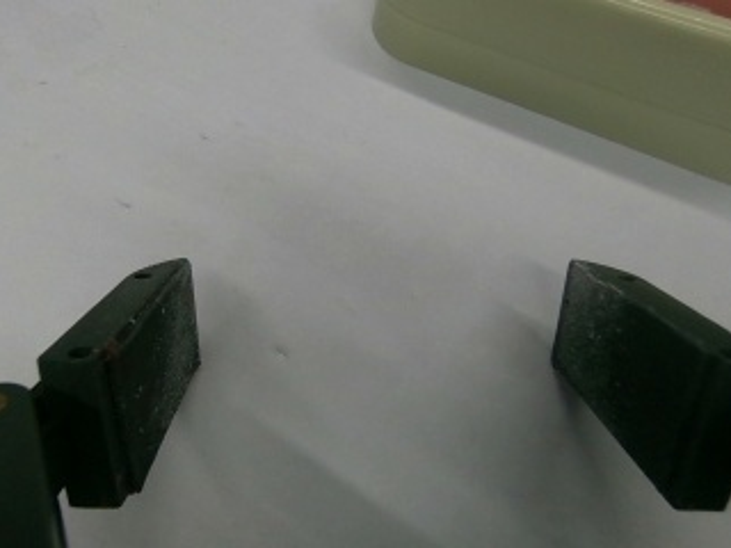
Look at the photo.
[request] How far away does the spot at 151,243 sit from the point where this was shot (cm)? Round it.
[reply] 11
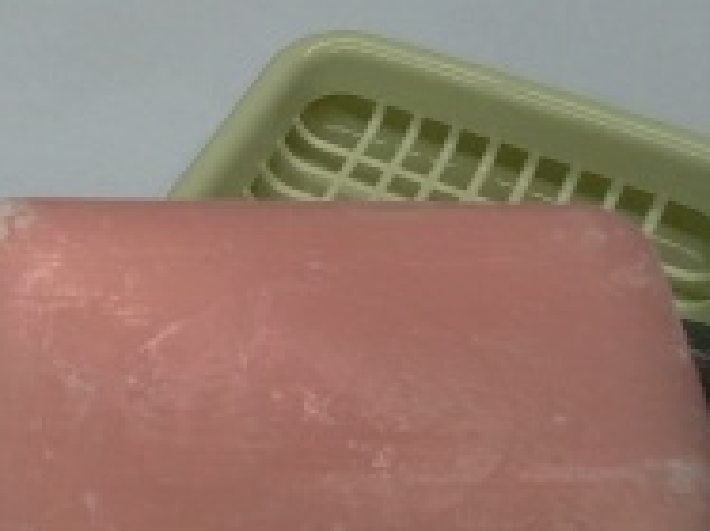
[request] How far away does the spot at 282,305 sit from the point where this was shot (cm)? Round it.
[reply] 8
